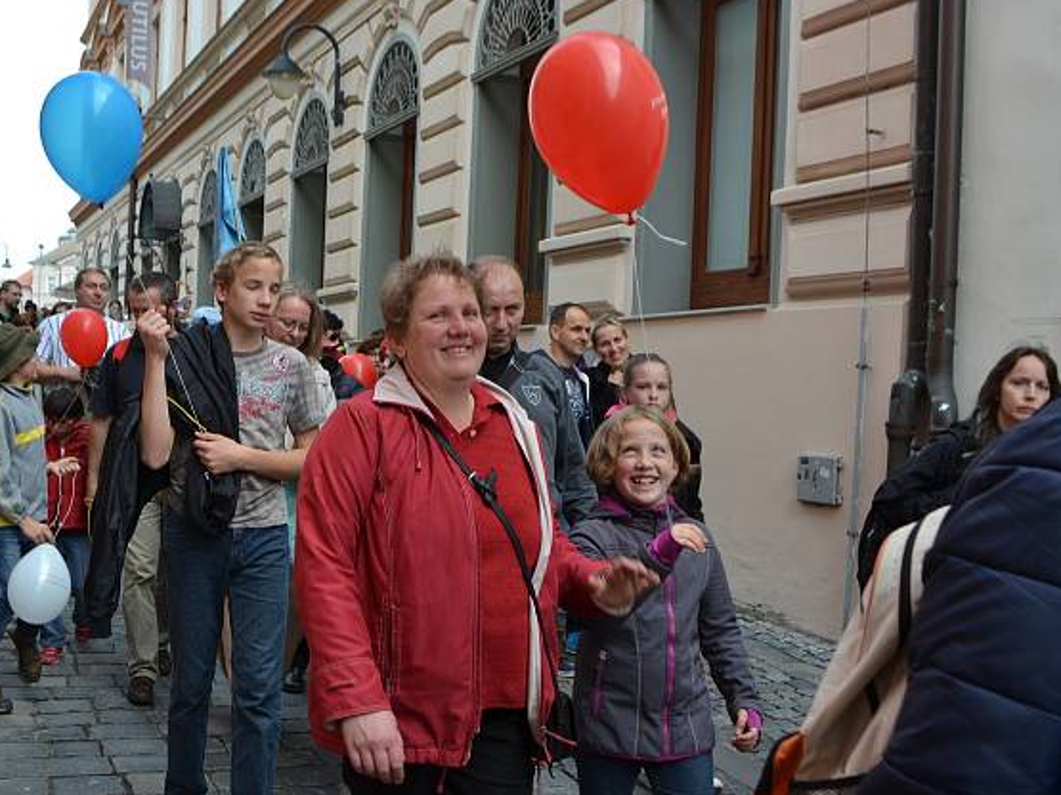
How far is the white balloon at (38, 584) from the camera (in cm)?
545.7
